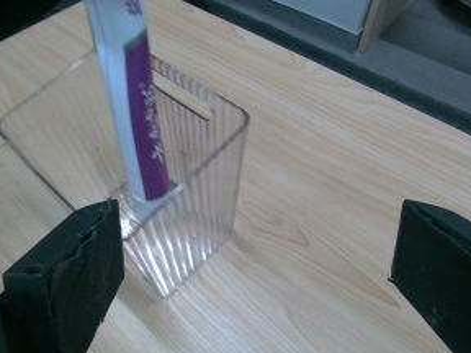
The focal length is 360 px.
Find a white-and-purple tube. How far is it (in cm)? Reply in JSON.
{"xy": [143, 151], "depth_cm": 22.5}
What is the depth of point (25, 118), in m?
0.199
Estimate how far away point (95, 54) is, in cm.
21.1
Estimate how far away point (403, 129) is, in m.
0.329
